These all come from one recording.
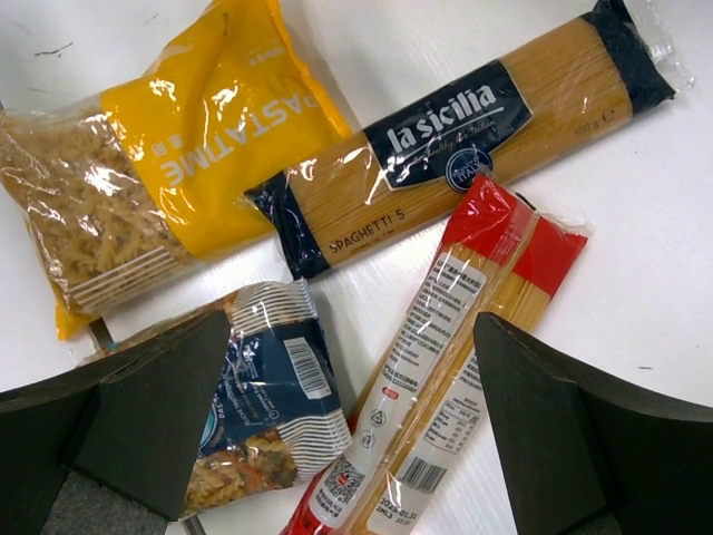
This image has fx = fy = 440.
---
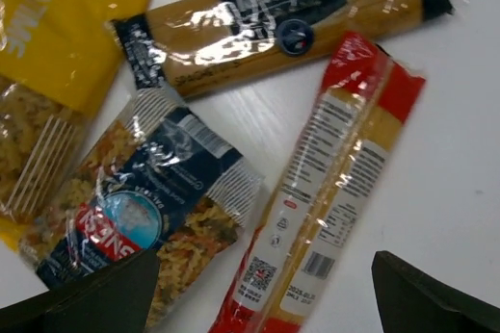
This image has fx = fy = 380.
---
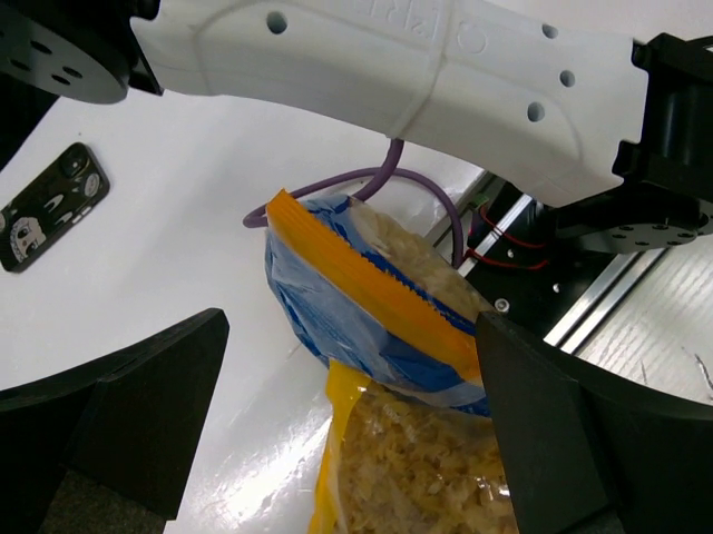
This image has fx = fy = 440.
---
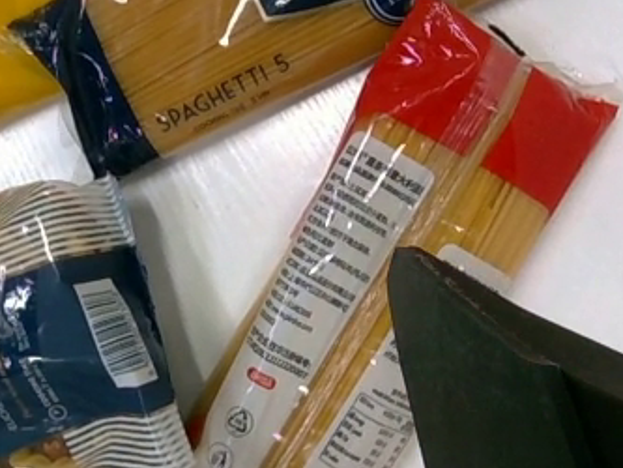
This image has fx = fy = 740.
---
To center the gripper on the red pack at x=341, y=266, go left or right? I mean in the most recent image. Right
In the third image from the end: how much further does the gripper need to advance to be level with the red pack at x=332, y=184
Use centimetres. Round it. Roughly 14 cm
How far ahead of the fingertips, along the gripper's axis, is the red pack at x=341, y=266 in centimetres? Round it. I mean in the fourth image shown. Roughly 6 cm
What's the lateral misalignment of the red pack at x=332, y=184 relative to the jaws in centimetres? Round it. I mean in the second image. Right: 5 cm
